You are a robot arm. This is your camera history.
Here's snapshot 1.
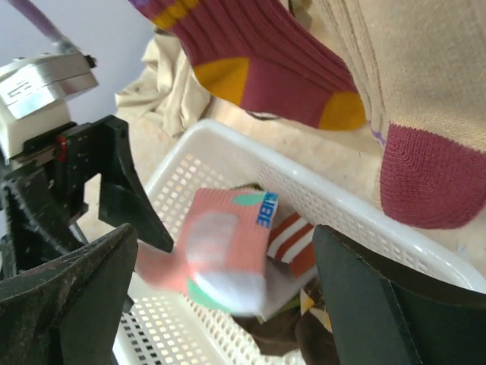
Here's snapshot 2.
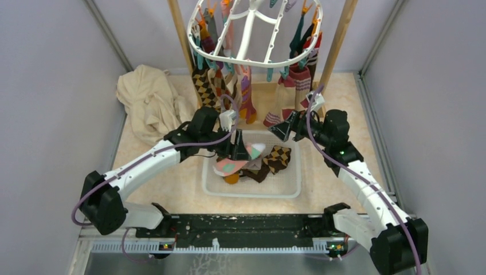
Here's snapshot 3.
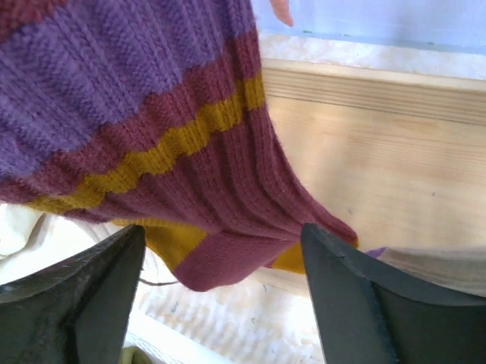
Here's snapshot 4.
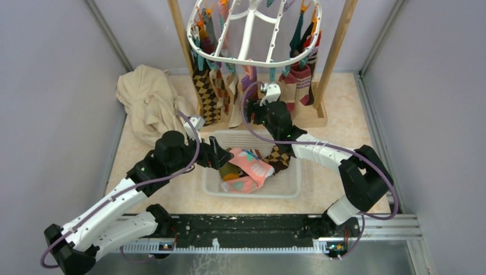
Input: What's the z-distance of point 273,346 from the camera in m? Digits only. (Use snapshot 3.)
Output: 0.289
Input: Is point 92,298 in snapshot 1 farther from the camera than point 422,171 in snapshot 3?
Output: No.
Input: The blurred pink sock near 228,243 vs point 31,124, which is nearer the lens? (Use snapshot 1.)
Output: point 31,124
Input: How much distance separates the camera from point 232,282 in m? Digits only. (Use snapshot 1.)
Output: 0.251
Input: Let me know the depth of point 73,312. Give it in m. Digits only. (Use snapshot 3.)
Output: 0.079
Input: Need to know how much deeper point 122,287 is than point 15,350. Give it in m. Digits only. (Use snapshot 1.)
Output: 0.063
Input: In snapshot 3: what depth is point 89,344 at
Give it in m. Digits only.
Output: 0.088
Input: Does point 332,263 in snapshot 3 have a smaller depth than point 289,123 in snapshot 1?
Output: Yes.
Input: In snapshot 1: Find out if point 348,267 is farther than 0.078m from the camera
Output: Yes.
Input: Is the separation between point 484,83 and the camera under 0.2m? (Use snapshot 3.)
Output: No.
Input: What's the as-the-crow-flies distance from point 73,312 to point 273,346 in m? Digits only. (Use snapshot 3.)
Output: 0.248
